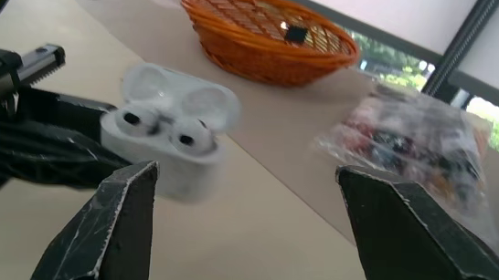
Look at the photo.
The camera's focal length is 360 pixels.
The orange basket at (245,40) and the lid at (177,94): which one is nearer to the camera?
the lid
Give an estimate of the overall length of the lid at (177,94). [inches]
about 2.1 in
